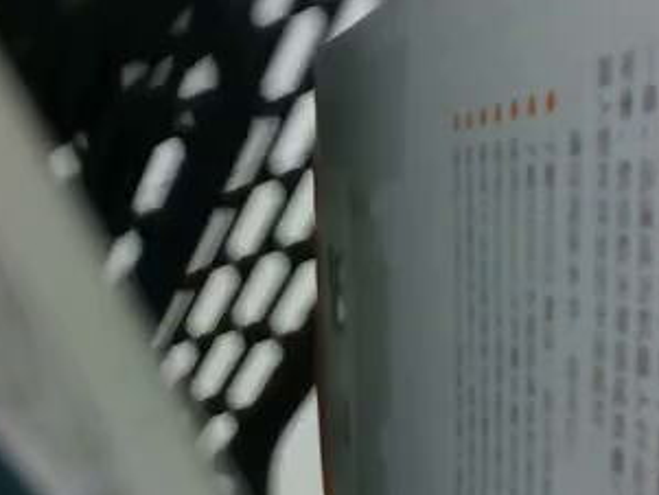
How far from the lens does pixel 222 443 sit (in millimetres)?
318

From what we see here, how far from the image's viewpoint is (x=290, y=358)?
0.979 feet

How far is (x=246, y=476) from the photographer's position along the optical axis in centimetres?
31.8

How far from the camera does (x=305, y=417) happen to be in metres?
0.301
